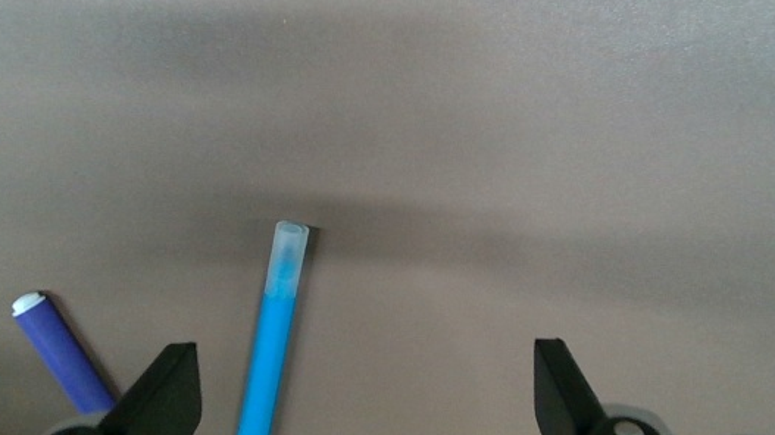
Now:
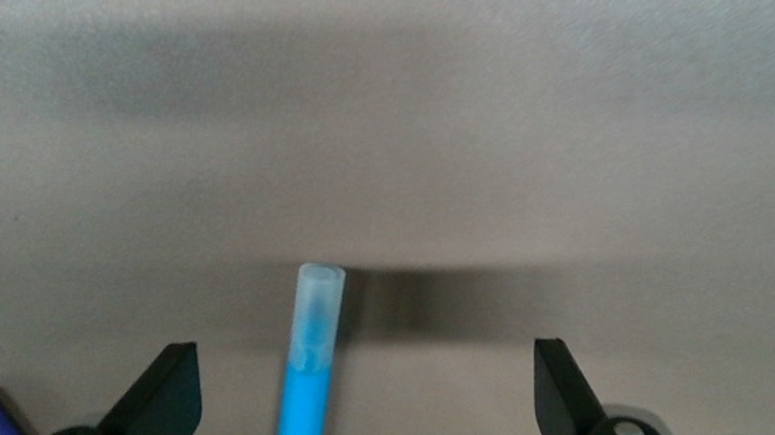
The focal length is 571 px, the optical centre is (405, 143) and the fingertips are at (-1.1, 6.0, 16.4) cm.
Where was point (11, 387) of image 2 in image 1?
[64, 295]
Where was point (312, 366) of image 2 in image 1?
[281, 295]
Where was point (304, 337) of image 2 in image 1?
[277, 273]
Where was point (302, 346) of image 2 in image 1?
[275, 279]
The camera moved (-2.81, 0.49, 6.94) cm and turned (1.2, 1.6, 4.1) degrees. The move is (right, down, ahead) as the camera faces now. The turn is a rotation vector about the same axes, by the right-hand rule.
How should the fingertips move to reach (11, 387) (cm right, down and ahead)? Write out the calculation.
Match in image 1: (64, 295)
Lens distortion: small
With the camera's turn undone = (64, 295) rotated by (-1.2, -1.6, -4.1) degrees = (52, 336)
Parallax in y = 336 - 387 = -51 px
Pixels from centre = 336 - 143 = 193 px
Depth = (focal length · move down - pixels from centre · move ahead) / parallax = (571 · 0.49 - 193 · 6.94) / (-51) = (279.79 - 1339.42) / (-51) = -1059.63 / (-51) = 20.8 cm
Right of the camera ≈ -14.5 cm
Down from the camera ≈ 9.0 cm
From the fingertips = (right, down, depth) - fingertips = (-14.5, 9.0, 20.8) - (-1.1, 6.0, 16.4) = (-13.4, 3.0, 4.4) cm
Between the fingers? no
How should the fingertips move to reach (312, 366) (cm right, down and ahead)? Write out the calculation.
Match in image 1: (281, 295)
Lens distortion: small
With the camera's turn undone = (281, 295) rotated by (-1.2, -1.6, -4.1) degrees = (275, 318)
Parallax in y = 318 - 366 = -48 px
Pixels from centre = 318 - 143 = 175 px
Depth = (focal length · move down - pixels from centre · move ahead) / parallax = (571 · 0.49 - 175 · 6.94) / (-48) = (279.79 - 1214.5) / (-48) = -934.71 / (-48) = 19.5 cm
Right of the camera = (x - centre x) · depth / focal length = (312 - 405) · 19.5 / 571 = -3.2 cm
Down from the camera = (y - centre y) · depth / focal length = (366 - 143) · 19.5 / 571 = 7.6 cm
From the fingertips = (right, down, depth) - fingertips = (-3.2, 7.6, 19.5) - (-1.1, 6.0, 16.4) = (-2.1, 1.6, 3.1) cm
Between the fingers? no
